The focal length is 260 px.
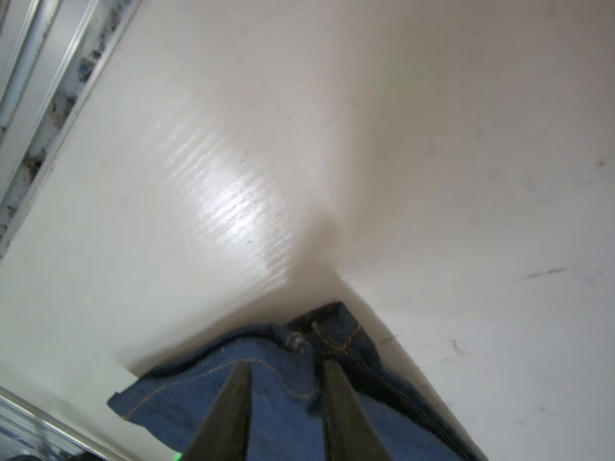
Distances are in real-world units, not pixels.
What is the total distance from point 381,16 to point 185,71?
5.8 cm

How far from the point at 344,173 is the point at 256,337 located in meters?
0.082

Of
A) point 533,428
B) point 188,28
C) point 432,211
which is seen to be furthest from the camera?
point 533,428

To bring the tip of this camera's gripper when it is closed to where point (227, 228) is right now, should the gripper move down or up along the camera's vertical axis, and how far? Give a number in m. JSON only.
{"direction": "up", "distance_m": 0.052}

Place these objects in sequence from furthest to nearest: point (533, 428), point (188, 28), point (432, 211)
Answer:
point (533, 428) > point (432, 211) > point (188, 28)

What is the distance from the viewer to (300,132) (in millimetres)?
83

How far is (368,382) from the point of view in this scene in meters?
0.117

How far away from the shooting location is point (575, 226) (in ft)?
0.297

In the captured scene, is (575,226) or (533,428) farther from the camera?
(533,428)

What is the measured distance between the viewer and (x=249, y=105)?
0.263 ft

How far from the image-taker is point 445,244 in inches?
3.85

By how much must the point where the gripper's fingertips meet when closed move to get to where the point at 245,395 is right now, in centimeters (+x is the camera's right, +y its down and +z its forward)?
(-1.2, -0.1, -1.2)

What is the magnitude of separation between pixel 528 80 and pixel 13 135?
20.5 centimetres

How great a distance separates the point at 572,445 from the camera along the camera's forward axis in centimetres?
14.8

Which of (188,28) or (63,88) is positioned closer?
(188,28)

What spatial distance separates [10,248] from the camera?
0.391 feet

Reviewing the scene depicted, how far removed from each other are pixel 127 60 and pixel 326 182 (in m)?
0.073

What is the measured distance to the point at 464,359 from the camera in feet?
0.410

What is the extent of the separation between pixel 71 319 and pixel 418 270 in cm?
18.9

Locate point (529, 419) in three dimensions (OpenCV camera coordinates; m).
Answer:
(0.113, 0.091, 0.141)

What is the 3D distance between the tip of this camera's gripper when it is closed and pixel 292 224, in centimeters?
5.3

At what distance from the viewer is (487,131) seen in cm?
7.9

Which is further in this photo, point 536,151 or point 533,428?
point 533,428

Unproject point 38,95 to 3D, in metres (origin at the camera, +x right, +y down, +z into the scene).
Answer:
(-0.120, -0.056, 0.105)

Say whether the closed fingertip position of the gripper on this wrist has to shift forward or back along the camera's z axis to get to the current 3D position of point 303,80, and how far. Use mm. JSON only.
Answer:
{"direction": "back", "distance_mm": 18}

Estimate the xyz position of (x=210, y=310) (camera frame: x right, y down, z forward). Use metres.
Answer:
(-0.049, 0.038, 0.126)

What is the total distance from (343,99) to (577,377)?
0.500 feet
